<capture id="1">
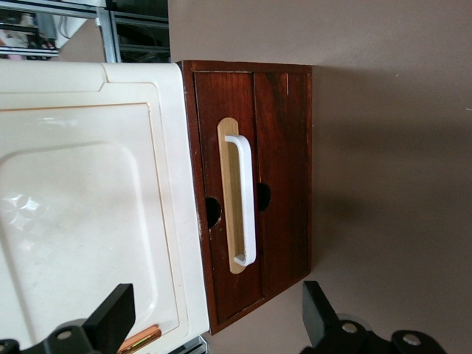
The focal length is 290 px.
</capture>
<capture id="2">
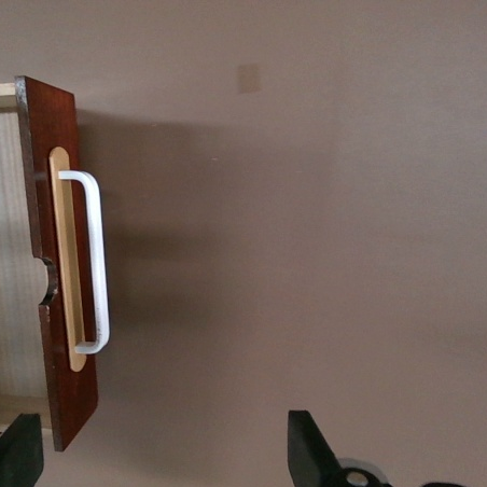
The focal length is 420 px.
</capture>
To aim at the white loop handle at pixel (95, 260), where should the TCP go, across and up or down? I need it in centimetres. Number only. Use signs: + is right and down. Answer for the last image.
(-7.1, -2.2)
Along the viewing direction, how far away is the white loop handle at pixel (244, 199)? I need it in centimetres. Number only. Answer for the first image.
33.3
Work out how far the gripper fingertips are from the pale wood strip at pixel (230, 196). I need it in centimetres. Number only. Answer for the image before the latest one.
19.2
